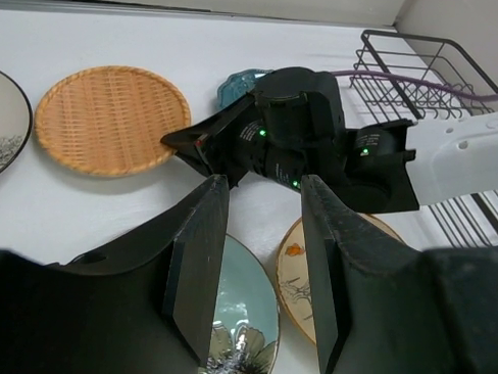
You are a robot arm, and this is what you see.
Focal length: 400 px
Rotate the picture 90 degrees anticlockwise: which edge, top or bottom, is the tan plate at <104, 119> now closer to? bottom
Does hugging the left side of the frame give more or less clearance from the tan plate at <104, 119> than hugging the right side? less
